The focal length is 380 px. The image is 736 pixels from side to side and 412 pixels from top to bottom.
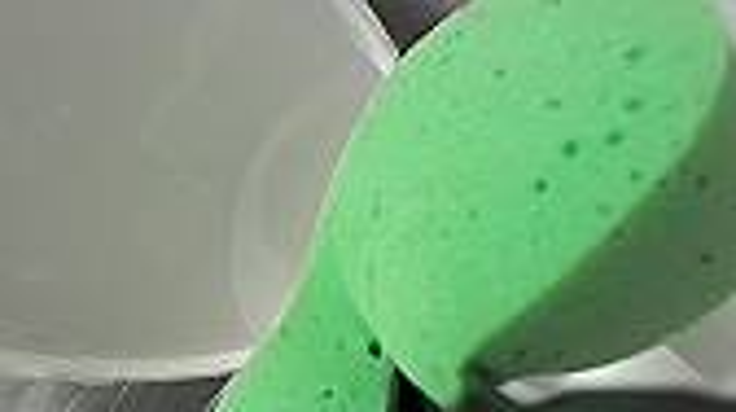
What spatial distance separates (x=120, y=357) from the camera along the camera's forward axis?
0.945 feet

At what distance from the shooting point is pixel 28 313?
0.260 meters

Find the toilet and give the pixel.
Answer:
(133, 199)

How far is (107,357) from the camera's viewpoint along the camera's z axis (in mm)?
286

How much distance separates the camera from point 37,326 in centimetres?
26.3

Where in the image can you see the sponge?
[527,186]
